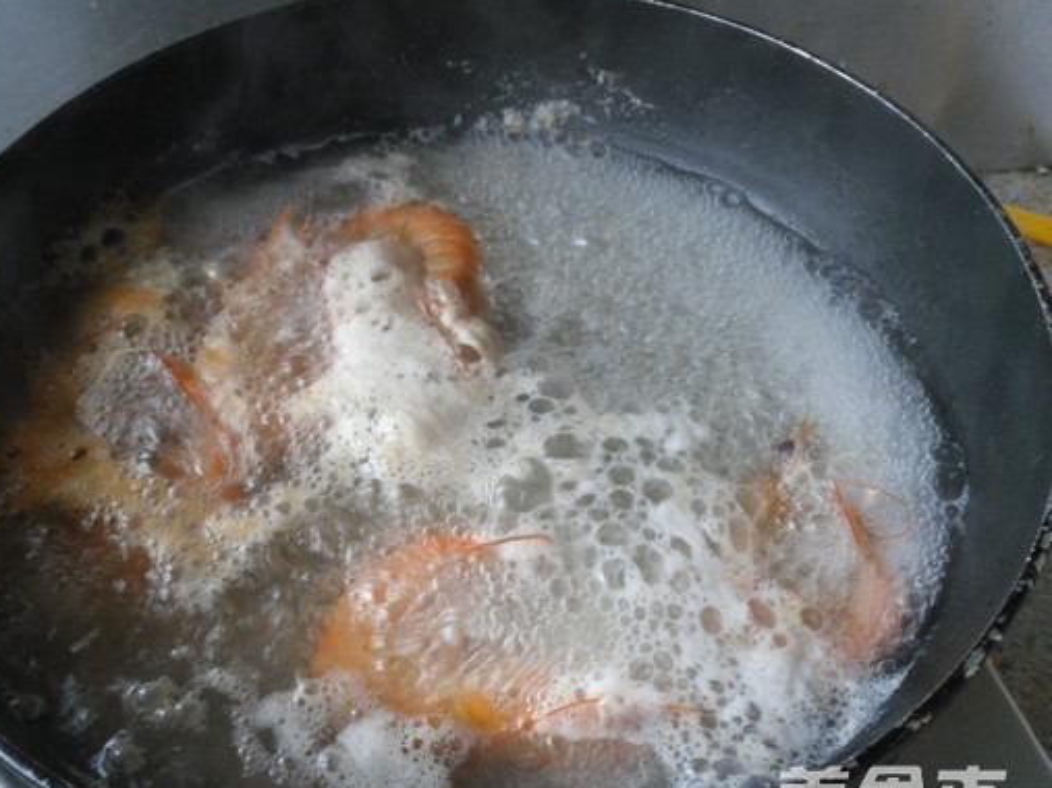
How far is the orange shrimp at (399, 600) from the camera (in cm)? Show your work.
Edges: (314, 674), (545, 539)
Actual size ≈ 7.3 cm
Apparent size = √((545 − 314)² + (674 − 539)²) = 268 px
Focal length ≈ 1340 px
Depth = focal length × actual size ÷ apparent size = 1340 × 7.3 ÷ 268 = 36.5 cm
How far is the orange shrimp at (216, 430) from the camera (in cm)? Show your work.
Edges: (178, 356), (235, 497)
Actual size ≈ 4.6 cm
Apparent size = √((235 − 178)² + (497 − 356)²) = 152 px
Depth = focal length × actual size ÷ apparent size = 1340 × 4.6 ÷ 152 = 40.6 cm
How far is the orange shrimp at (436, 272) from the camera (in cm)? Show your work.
Edges: (356, 214), (491, 356)
Actual size ≈ 6.6 cm
Apparent size = √((491 − 356)² + (356 − 214)²) = 196 px
Depth = focal length × actual size ÷ apparent size = 1340 × 6.6 ÷ 196 = 45.1 cm
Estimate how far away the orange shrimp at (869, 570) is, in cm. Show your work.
Edges: (751, 481), (904, 623)
Actual size ≈ 6.0 cm
Apparent size = √((904 − 751)² + (623 − 481)²) = 209 px
Depth = focal length × actual size ÷ apparent size = 1340 × 6.0 ÷ 209 = 38.5 cm
